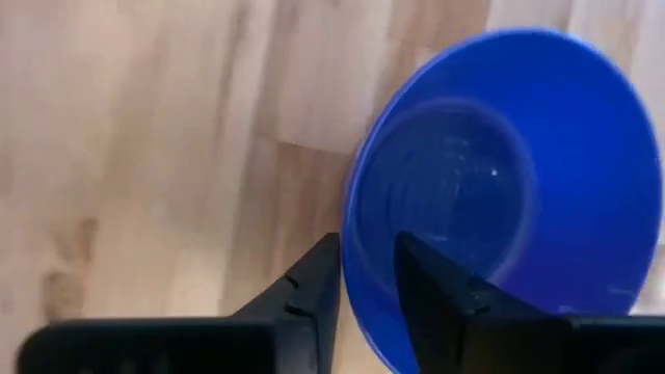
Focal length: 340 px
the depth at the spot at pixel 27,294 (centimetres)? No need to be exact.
Somewhere near 11 cm.
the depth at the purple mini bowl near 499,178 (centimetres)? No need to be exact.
Somewhere near 14 cm.
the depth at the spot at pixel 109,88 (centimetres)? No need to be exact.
Somewhere near 11 cm.
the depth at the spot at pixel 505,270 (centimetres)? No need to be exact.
Somewhere near 14 cm.
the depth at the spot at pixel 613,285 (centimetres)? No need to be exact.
Somewhere near 12 cm.
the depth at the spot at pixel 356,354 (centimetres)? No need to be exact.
Somewhere near 14 cm.
